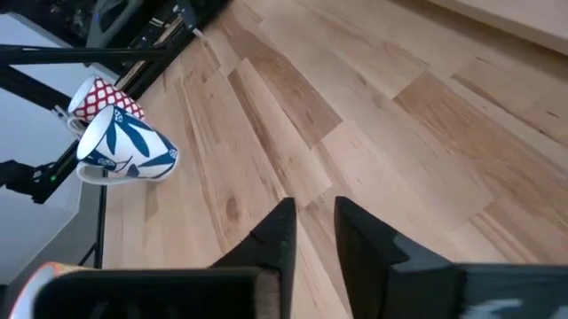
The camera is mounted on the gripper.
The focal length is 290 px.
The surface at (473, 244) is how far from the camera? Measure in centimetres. ~18.0 centimetres
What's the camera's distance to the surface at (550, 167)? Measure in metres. ~0.175 metres
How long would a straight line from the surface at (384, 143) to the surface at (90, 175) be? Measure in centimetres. ~38.2 centimetres
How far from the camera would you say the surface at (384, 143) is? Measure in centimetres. ~24.6 centimetres
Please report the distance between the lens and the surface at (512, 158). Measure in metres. ~0.187 metres
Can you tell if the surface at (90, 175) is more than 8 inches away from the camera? Yes
